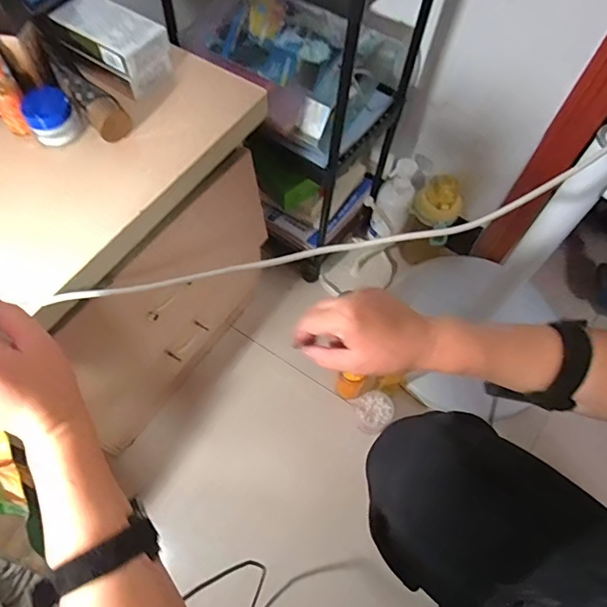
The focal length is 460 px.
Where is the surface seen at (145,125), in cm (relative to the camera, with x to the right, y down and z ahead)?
(-18.0, -19.9, 52.8)

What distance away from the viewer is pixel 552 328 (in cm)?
41.9

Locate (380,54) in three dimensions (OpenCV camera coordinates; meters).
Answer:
(0.119, -0.391, 0.781)

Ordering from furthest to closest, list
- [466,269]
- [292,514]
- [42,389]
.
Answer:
[466,269] > [292,514] > [42,389]

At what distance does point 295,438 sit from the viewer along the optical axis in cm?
78.1

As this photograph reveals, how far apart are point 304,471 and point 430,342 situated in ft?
1.44

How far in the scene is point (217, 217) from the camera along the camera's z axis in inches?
24.56

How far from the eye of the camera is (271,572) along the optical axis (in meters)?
0.69

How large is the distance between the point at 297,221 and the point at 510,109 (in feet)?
1.24

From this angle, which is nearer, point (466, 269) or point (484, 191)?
point (484, 191)

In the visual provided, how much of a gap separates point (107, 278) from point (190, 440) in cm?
36.9

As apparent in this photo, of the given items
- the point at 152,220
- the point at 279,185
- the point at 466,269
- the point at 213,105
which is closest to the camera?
the point at 152,220

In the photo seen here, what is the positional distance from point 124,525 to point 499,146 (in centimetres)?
75.8

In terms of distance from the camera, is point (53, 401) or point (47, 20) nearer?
point (53, 401)

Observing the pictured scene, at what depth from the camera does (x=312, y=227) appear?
88.1 centimetres

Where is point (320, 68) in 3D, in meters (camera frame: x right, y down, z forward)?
(0.020, -0.306, 0.640)

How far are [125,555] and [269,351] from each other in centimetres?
60.4

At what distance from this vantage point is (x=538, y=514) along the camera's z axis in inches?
13.79

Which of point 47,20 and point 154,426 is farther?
point 154,426

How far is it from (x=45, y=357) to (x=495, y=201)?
29.94 inches

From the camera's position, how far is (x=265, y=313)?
92.5cm

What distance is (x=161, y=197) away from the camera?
0.48 meters

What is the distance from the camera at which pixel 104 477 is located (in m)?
0.31
